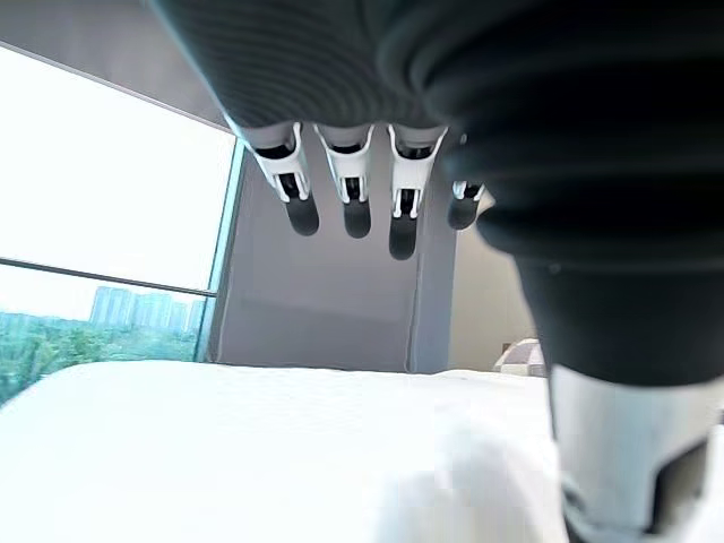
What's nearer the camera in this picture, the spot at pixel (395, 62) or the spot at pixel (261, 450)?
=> spot at pixel (395, 62)
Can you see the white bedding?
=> Yes.
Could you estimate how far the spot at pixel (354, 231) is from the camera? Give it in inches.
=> 7.3
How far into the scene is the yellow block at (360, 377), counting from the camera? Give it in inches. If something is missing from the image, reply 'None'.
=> None
